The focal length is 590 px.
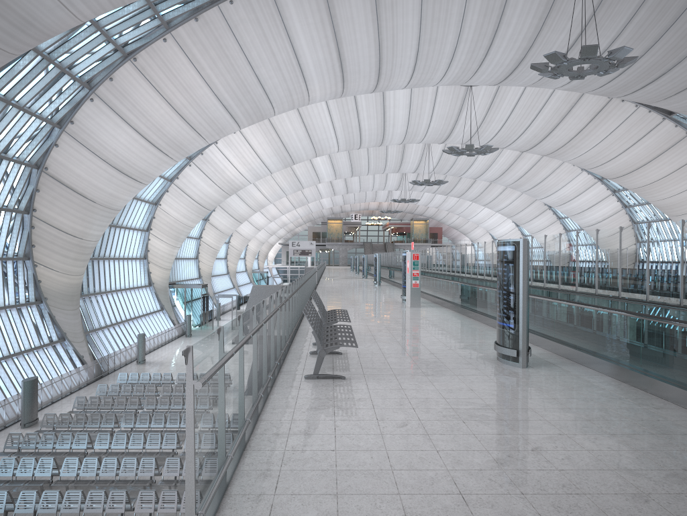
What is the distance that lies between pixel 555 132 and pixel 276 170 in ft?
76.4

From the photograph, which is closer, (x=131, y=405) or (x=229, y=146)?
(x=131, y=405)

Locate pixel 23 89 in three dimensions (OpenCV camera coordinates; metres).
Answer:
(-12.09, -6.37, 22.45)

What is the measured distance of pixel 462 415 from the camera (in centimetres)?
599

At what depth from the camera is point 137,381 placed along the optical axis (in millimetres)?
29006

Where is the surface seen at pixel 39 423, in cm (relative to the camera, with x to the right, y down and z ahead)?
(-1195, 649, 2336)

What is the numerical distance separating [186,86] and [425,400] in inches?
979

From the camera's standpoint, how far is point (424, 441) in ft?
16.8

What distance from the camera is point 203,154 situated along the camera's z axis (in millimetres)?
44996

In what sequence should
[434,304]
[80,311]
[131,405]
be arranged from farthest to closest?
[80,311] → [131,405] → [434,304]

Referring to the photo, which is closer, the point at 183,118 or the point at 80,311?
the point at 183,118

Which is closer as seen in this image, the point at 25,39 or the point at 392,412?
the point at 392,412

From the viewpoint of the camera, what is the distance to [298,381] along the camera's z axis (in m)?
7.61

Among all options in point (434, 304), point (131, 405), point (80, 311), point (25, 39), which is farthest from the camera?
point (80, 311)

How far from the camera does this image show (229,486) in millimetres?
4085

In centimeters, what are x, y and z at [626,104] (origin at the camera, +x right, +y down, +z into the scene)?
(2092, -1134, 4401)

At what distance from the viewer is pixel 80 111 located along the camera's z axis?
26762 mm

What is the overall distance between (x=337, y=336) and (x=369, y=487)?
4.44 metres

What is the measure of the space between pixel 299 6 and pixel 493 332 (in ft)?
62.2

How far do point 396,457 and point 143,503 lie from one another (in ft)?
38.6

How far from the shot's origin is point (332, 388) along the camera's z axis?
7231 mm

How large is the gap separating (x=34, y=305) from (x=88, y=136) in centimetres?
897

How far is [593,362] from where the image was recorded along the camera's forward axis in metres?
8.56
